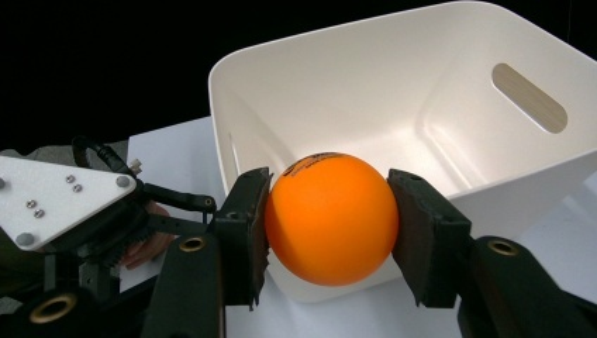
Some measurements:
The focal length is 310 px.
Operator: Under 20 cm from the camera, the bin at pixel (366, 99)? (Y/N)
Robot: N
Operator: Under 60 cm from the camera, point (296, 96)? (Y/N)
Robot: Y
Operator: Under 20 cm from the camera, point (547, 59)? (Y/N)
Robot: N
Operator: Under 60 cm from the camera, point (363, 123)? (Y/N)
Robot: Y
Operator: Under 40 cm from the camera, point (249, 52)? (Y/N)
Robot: Y
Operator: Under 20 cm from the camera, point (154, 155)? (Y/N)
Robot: N
